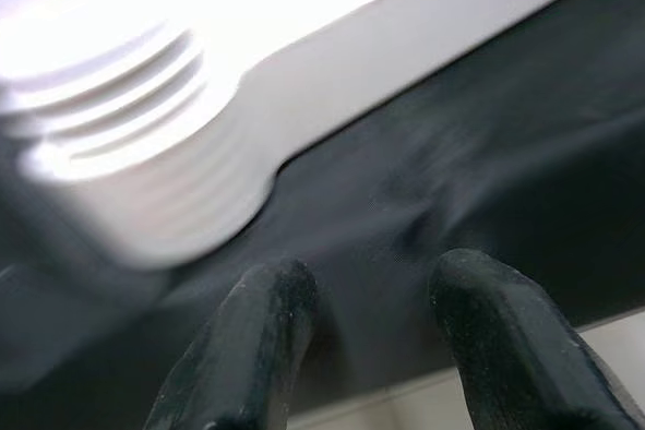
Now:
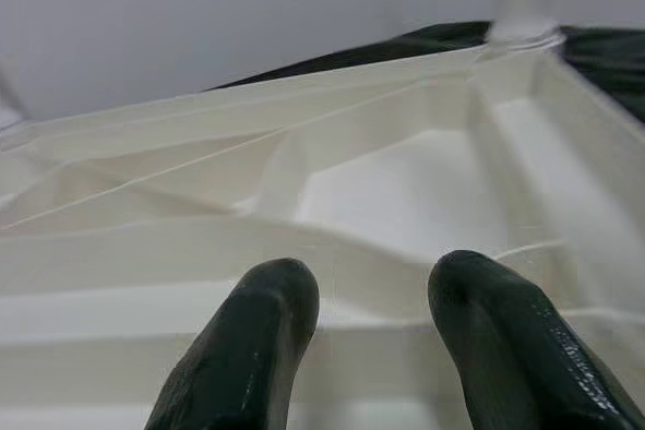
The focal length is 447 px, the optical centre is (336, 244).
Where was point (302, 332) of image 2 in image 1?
on the gripper
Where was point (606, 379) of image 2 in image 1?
on the gripper
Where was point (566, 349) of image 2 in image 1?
on the gripper
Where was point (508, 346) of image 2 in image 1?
on the gripper
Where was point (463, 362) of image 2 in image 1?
on the gripper
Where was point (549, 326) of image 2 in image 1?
on the gripper
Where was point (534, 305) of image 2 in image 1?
on the gripper
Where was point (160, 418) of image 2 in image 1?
on the gripper
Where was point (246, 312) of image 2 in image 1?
on the gripper
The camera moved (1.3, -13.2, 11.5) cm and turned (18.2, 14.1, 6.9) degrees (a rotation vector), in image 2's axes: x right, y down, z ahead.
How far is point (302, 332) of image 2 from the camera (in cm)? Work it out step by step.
Match in image 1: it moves with the camera, so can't triangulate
Depth ~ 8.6 cm
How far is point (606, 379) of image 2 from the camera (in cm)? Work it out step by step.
Match in image 1: it moves with the camera, so can't triangulate
Depth ~ 6.0 cm
